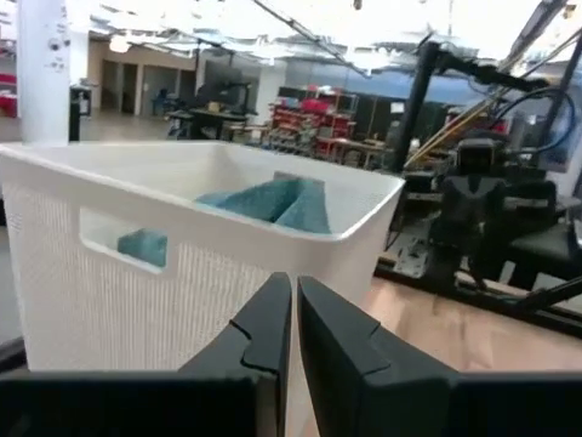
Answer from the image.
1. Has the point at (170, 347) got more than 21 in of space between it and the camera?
No.
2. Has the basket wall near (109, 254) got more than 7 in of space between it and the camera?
Yes.
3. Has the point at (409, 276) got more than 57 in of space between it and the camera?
No.
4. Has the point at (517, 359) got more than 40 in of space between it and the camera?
No.
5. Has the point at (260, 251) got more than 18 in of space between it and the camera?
No.
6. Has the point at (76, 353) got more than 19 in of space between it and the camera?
No.
